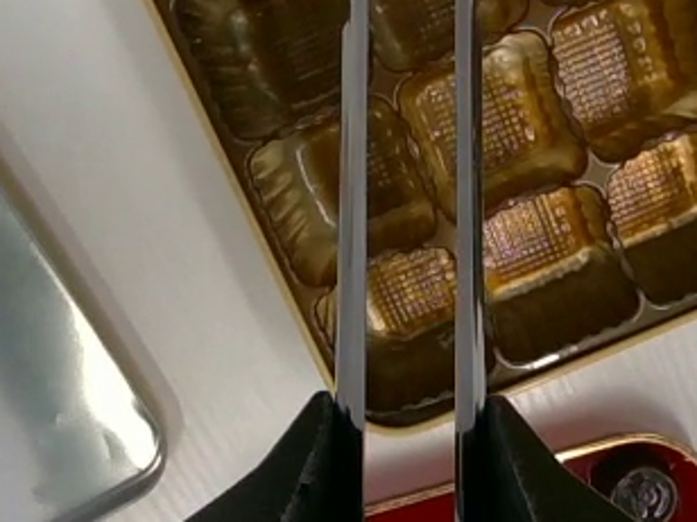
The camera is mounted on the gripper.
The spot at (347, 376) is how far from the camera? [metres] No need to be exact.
~0.15 metres
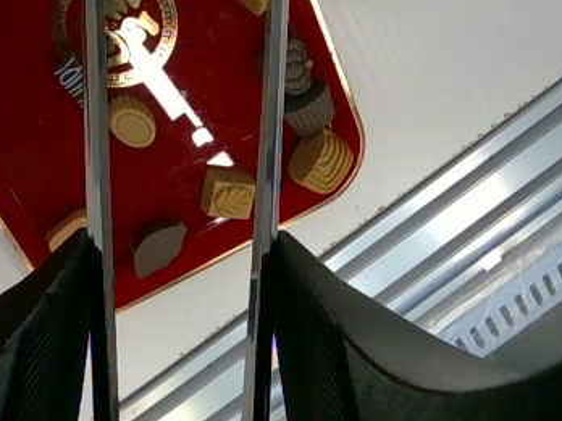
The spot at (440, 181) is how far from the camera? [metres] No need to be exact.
~0.36 metres
